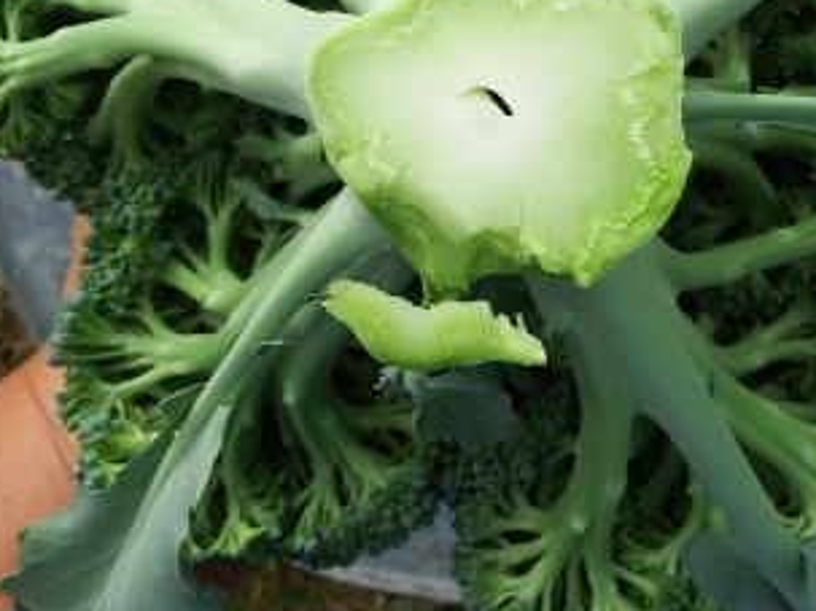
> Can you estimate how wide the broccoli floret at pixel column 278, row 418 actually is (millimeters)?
101 millimeters.
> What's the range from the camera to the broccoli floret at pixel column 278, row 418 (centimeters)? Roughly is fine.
41 centimeters.
